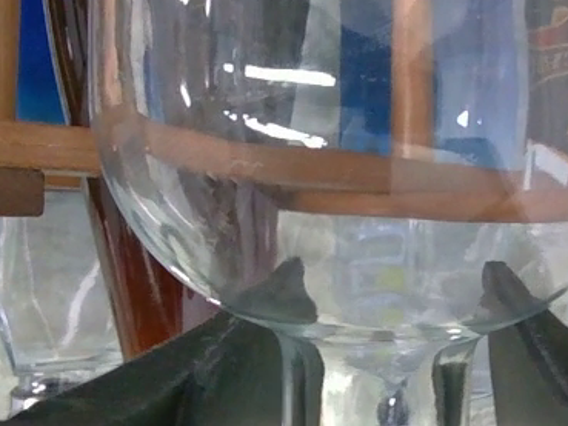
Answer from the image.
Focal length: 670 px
> depth from camera for the spot at pixel x=496, y=99
[centimetres]
roughly 8.3 cm
> Compute the depth of the spot at pixel x=564, y=103 in camera coordinates. [centimetres]
roughly 8.5 cm
> What's the depth of the spot at pixel x=190, y=236 in this frame in centimetres?
roughly 10.0 cm
> Find the depth of the spot at pixel x=62, y=82. [centimetres]
roughly 20.5 cm
> From the camera, how far is the spot at pixel x=553, y=340 in centimetres?
roughly 9.3 cm
> What's the distance from my viewpoint to the spot at pixel x=260, y=403 in centimetres?
roughly 11.6 cm
> Find the distance between the spot at pixel x=260, y=403 and the spot at pixel x=496, y=99. [centimetres]
roughly 6.5 cm
